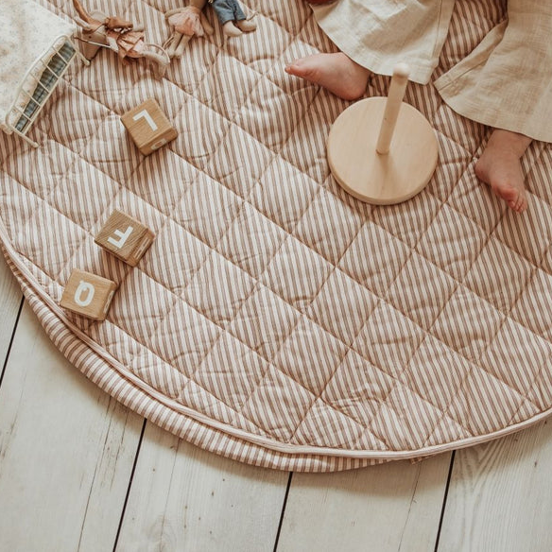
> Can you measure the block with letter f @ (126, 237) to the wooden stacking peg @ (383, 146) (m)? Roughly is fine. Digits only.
0.34
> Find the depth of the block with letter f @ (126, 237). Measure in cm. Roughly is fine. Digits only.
129
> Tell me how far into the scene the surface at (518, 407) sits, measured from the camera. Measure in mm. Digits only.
1309
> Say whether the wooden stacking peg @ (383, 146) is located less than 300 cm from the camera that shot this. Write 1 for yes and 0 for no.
1
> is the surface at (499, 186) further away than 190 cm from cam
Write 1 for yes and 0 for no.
0
